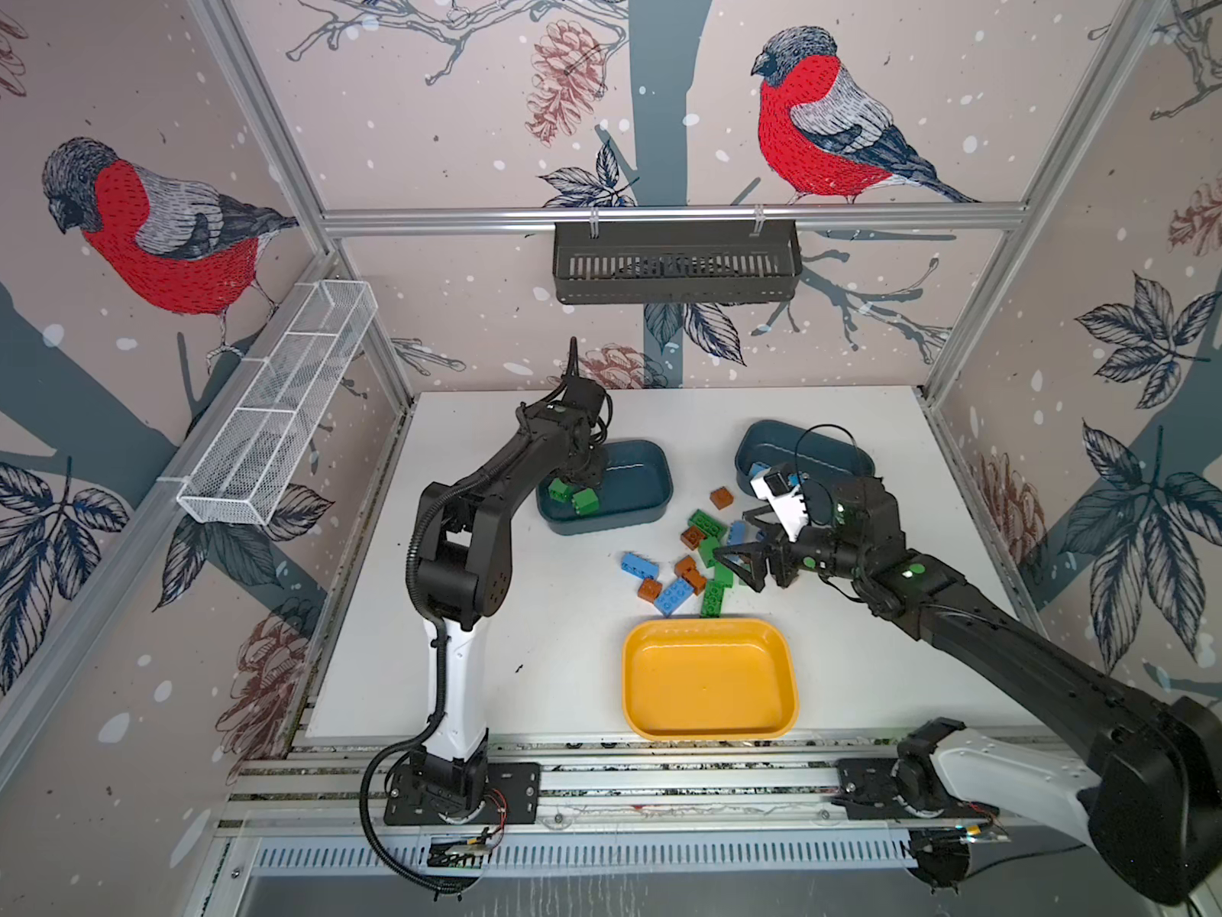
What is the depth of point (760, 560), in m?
0.680
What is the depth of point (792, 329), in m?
1.189
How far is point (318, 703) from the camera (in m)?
0.834
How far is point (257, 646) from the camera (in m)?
0.811
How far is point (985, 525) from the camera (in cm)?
108.4
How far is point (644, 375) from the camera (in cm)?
127.4
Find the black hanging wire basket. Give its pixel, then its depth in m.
(604, 262), 1.101 m
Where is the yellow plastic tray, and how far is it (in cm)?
(686, 678), 84.5 cm
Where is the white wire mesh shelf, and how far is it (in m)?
(293, 379), 0.841 m
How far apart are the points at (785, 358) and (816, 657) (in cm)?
64.2
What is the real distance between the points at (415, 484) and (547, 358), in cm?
38.3
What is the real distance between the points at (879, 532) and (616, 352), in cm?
75.2
